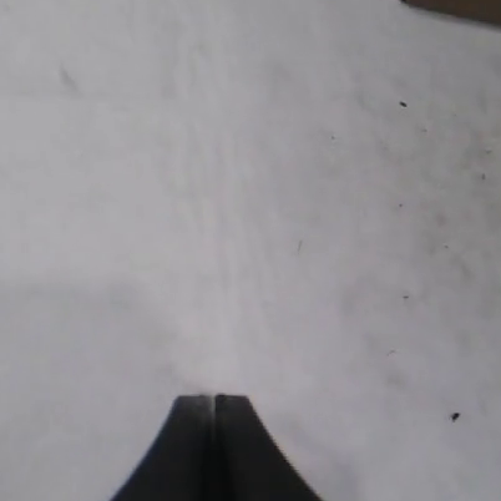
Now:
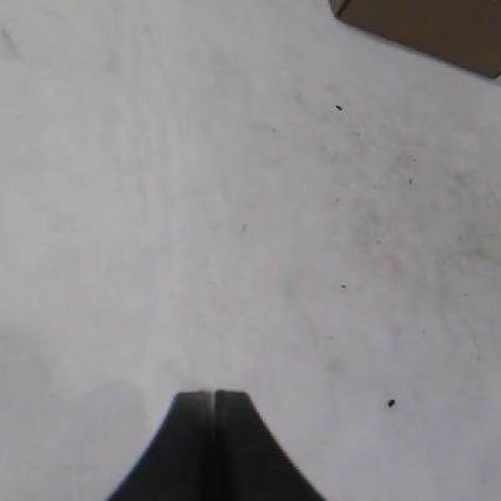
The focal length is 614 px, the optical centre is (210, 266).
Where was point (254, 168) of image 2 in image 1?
[311, 180]
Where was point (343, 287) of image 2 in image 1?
[405, 297]
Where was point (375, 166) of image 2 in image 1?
[443, 163]
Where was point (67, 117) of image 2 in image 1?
[125, 148]
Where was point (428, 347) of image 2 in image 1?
[498, 356]
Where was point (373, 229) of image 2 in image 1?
[439, 233]
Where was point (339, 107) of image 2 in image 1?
[404, 104]
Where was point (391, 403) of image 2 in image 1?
[455, 416]
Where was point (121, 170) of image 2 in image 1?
[176, 195]
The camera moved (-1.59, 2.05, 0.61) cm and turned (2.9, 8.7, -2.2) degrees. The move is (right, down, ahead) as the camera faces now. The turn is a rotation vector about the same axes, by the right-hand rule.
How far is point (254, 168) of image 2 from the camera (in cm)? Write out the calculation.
Same point in image 1: (311, 180)
Lens distortion: small
Corrected for the turn = (311, 180) rotated by (-2.9, -8.7, 2.2) degrees = (219, 215)
Shift in y = 215 − 168 = 47 px
Pixels from centre = 215 − 266 = -51 px
Depth = (focal length × move down − pixels from centre × move ahead) ÷ shift = (614 × 2.05 − (-51) × 0.61) ÷ 47 = (1258.7 − (-31.11)) ÷ 47 = 1289.81 ÷ 47 = 27.4 cm
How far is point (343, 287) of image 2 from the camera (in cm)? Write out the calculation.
Same point in image 1: (405, 297)
Lens distortion: small
Corrected for the turn = (405, 297) rotated by (-2.9, -8.7, 2.2) degrees = (305, 332)
Shift in y = 332 − 287 = 45 px
Pixels from centre = 332 − 266 = 66 px
Depth = (focal length × move down − pixels from centre × move ahead) ÷ shift = (614 × 2.05 − 66 × 0.61) ÷ 45 = (1258.7 − 40.26) ÷ 45 = 1218.44 ÷ 45 = 27.1 cm
